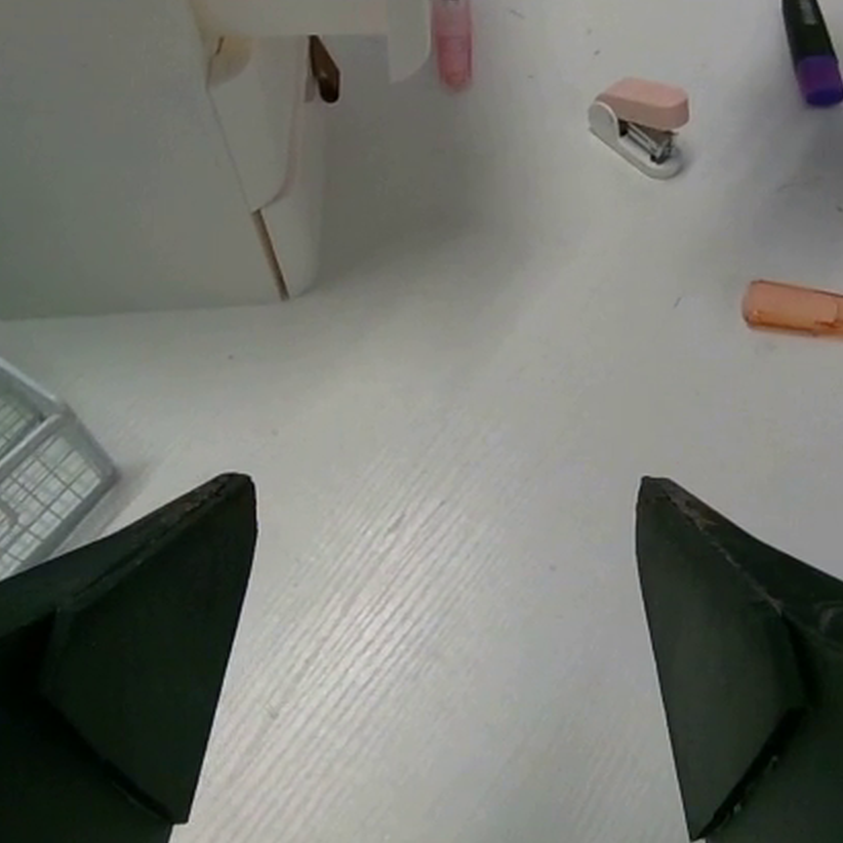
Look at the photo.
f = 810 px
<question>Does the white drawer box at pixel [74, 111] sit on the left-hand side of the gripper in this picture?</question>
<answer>Yes</answer>
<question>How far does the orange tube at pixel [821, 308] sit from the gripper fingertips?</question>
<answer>36 cm</answer>
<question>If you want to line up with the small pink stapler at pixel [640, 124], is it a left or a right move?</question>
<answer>Right</answer>
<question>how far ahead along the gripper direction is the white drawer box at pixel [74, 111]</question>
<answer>22 cm</answer>
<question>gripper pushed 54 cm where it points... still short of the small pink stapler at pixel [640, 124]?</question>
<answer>No</answer>
